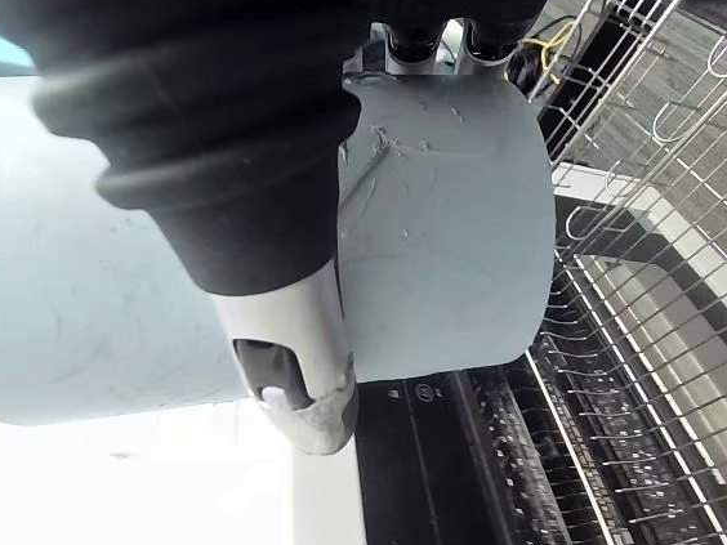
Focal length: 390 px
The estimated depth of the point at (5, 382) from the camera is 8.1 centimeters.
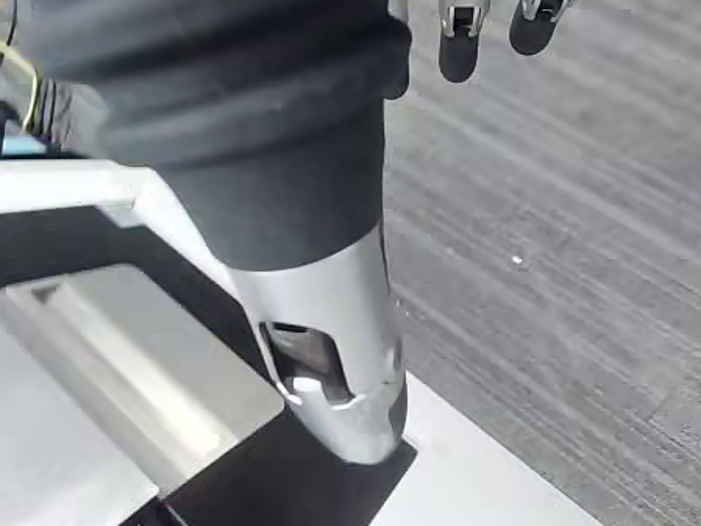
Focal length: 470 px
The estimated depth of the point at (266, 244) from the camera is 6.4 centimeters.
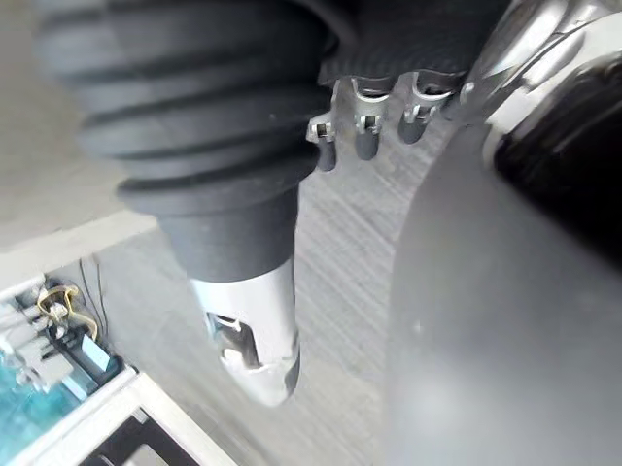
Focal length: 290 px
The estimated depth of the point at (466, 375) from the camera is 7.9 centimeters.
